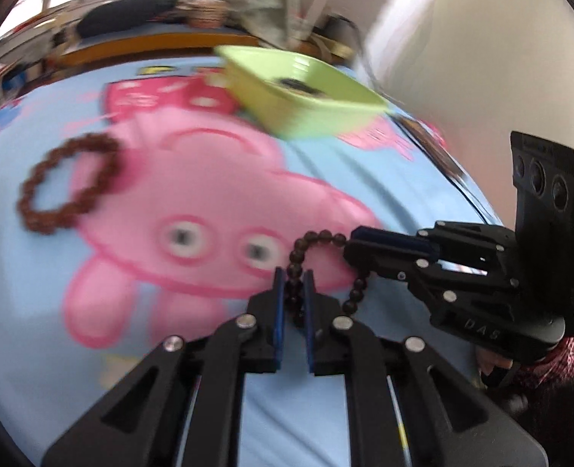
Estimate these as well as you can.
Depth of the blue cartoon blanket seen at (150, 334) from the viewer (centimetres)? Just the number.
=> 9.3
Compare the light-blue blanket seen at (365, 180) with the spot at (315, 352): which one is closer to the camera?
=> spot at (315, 352)
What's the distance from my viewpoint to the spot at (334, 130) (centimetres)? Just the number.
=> 21.6
